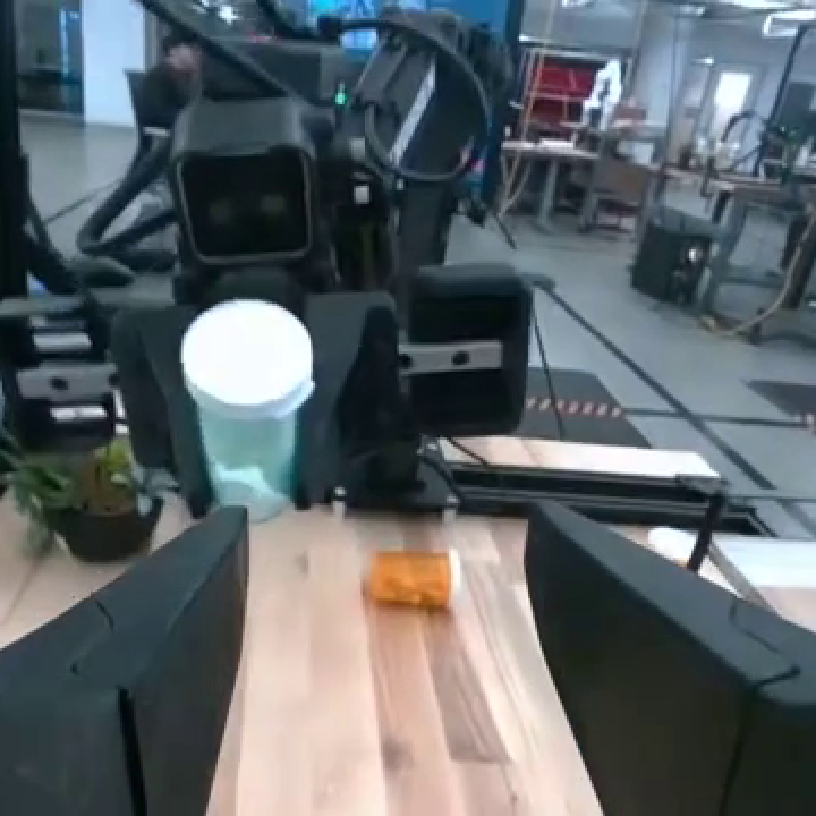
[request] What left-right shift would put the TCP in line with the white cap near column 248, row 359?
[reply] 1.0 in to the left
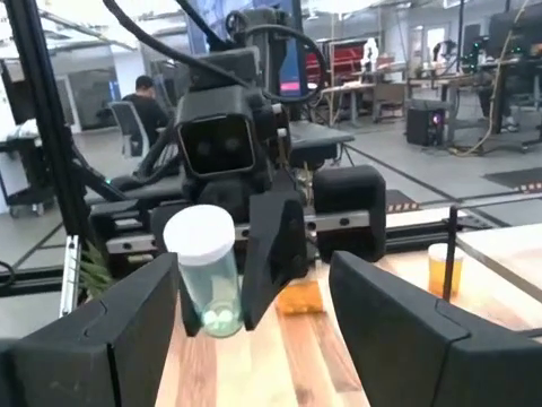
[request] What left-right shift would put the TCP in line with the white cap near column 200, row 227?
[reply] 0.7 in to the left
